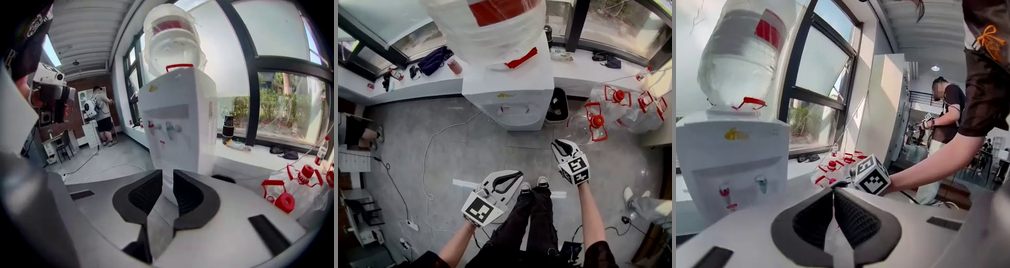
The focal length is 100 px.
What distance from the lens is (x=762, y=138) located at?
22.8 centimetres

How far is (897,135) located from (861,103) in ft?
2.689

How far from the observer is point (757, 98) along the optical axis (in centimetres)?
25.7

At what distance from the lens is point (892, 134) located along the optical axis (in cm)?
124.9

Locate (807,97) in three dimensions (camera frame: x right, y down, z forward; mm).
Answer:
(-355, -373, 1005)

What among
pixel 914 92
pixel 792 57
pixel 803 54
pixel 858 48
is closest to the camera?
pixel 792 57

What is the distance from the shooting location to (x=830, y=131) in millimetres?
1615

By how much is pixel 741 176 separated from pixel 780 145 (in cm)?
14.4

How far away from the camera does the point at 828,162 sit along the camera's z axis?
1.102m

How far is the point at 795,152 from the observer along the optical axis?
107.2cm

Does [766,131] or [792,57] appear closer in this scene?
[766,131]

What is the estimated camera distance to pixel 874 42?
4.197ft

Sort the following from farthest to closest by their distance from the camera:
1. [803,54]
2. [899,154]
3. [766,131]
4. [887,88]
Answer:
[899,154] > [887,88] > [803,54] > [766,131]

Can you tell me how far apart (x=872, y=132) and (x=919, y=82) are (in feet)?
22.973

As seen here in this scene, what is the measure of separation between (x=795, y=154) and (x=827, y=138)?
622 millimetres

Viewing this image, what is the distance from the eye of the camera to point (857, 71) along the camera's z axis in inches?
57.40

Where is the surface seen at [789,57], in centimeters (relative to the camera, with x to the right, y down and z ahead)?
(-43.5, -64.7, 70.7)

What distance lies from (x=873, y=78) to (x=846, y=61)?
481 millimetres

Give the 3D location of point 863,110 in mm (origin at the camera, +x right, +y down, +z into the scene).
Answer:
(277, -328, 1439)

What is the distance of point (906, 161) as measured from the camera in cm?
229.3

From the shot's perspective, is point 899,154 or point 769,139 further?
point 899,154

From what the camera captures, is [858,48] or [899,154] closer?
[858,48]

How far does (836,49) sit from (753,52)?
1343mm
